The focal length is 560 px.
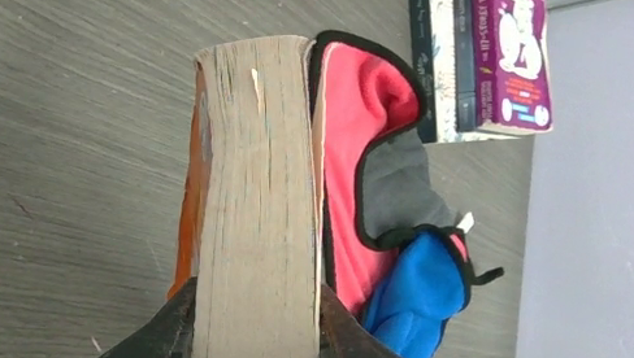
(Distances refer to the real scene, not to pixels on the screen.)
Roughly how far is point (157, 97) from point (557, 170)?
715 millimetres

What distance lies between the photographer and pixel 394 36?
0.551 metres

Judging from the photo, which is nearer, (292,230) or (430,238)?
(292,230)

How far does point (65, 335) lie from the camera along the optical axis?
267 mm

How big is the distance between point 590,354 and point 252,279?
0.797 meters

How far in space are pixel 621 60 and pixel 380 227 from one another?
1.907 feet

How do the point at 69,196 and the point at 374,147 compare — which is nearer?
the point at 69,196

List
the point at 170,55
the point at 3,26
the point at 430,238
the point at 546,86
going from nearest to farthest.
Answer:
1. the point at 3,26
2. the point at 170,55
3. the point at 430,238
4. the point at 546,86

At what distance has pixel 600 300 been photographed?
2.602 ft

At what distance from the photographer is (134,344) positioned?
94mm

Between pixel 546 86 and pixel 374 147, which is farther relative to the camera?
pixel 546 86

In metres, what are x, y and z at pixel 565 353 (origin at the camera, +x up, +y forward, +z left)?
(-0.244, 0.795, -0.344)

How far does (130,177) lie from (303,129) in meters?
0.193

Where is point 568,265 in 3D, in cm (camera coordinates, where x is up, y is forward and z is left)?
(-12.5, 83.0, -35.7)

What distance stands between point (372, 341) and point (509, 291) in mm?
752

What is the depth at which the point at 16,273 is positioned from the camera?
24.9 centimetres

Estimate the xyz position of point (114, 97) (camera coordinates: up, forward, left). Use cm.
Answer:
(4.4, 29.9, 10.9)

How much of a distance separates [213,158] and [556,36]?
0.927 meters

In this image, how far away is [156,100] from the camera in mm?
321

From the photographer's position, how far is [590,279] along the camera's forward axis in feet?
2.653

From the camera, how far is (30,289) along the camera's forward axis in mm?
254

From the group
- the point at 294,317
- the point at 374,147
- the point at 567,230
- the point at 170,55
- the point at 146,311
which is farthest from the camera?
the point at 567,230

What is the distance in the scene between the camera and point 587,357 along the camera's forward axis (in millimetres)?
780
